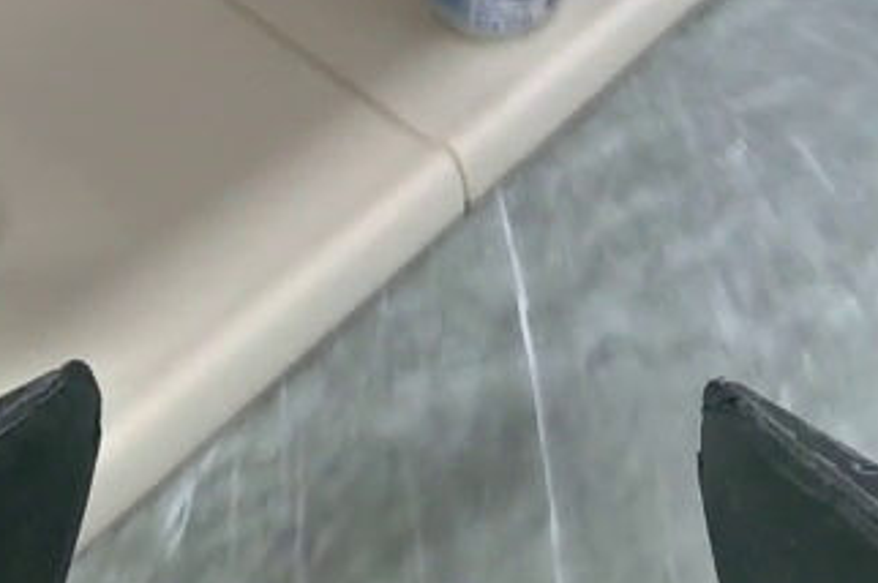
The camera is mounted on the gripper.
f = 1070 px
Would an arrow drawn from the gripper pointing toward the bottom tier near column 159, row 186 aim to the right or left?
Left

If you push the bottom tier sideways from its left side, as seen from the camera, does it move away from the gripper or toward the gripper?
Toward the gripper

